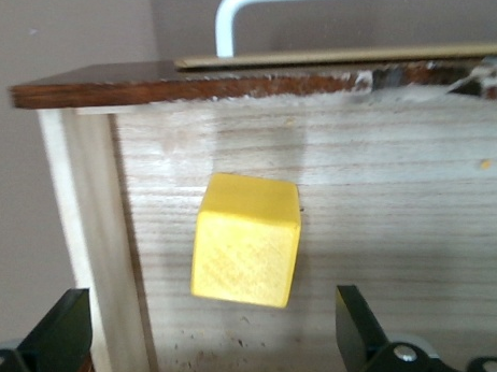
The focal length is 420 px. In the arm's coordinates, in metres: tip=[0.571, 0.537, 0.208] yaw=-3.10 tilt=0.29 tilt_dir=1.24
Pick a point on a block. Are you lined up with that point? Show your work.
Block: pixel (245, 241)
Spot straight below the gripper: (228, 228)
Offset right in the image ≈ 0.009 m
Offset up in the image ≈ -0.007 m
Image right, in the arm's axes = (cos(yaw), sin(yaw)) = (cos(-3.10), sin(-3.10)) = (-0.999, -0.042)
Image up, in the arm's axes = (-sin(yaw), cos(yaw)) = (0.042, -0.999)
Move = offset right × image right + offset up × image up = 0.009 × (-0.999, -0.042) + (-0.007) × (0.042, -0.999) = (-0.009, 0.007) m
Goal = tip + move = (0.571, 0.537) + (-0.009, 0.007) = (0.562, 0.544) m
Distance to move = √((-0.009)² + 0.007²) = 0.011 m
Lined up (within 0.02 m)? 0.011 < 0.02, so yes
